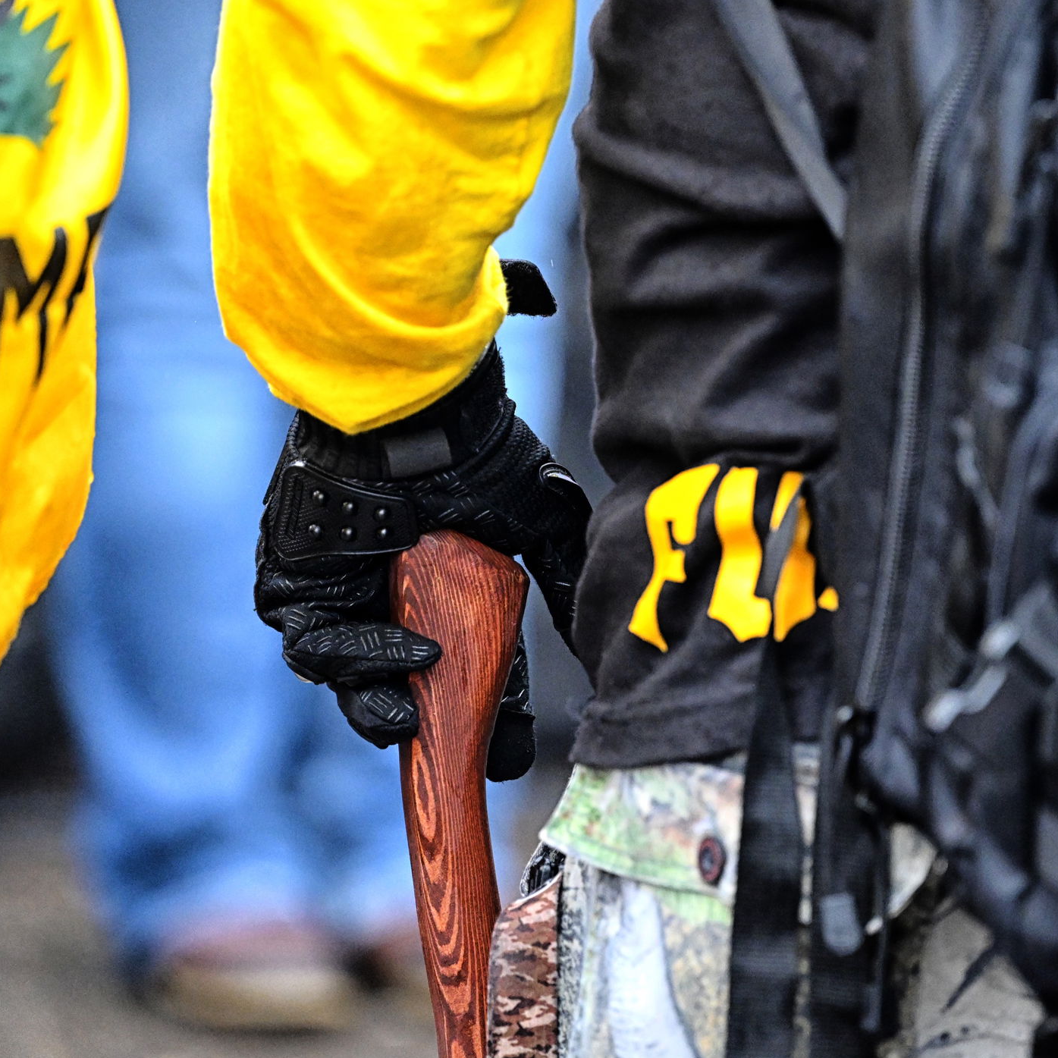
Could you figure out which of the glove knuckle guard at (337,517) and the blurred shoe at (255,979) is farther away? Answer: the blurred shoe
